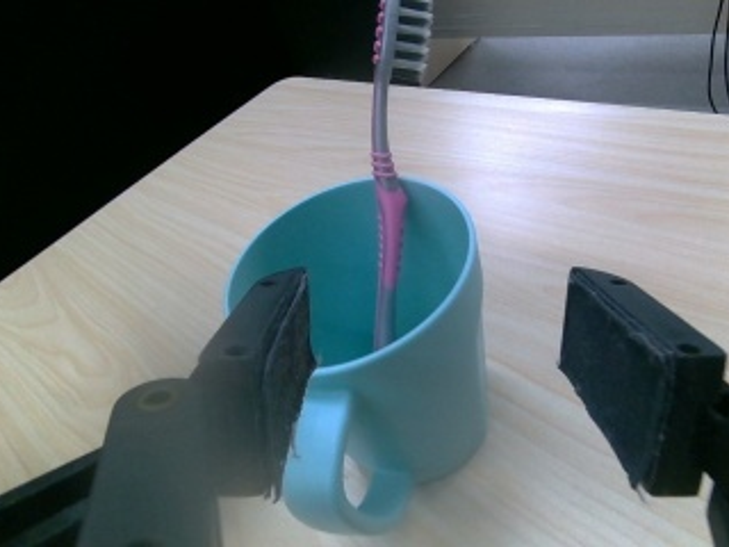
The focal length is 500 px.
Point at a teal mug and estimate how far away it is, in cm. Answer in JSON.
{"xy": [395, 399], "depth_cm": 14.6}
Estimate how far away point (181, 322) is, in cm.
32.0
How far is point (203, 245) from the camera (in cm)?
37.7
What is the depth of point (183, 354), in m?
0.298
